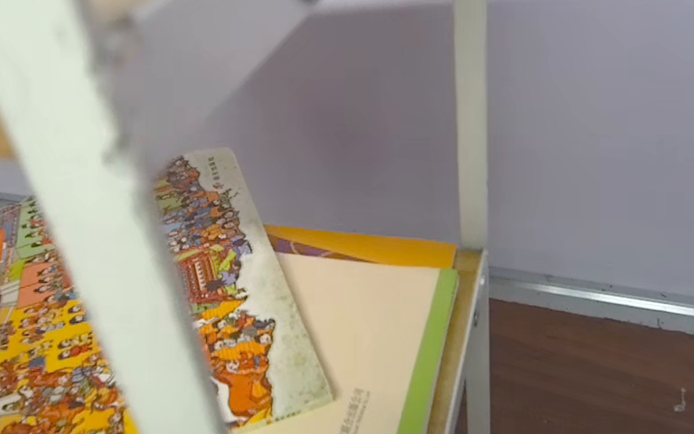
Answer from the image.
the spot at pixel x=537, y=47 observed depth: 41.8 centimetres
the spot at pixel x=538, y=189 depth: 47.6 centimetres
the spot at pixel x=163, y=410 depth from viewpoint: 6.3 centimetres
the spot at pixel x=175, y=351 camera distance: 5.9 centimetres
range to the spot at pixel x=442, y=286: 27.2 centimetres
the spot at pixel x=524, y=260 depth estimate: 51.5 centimetres
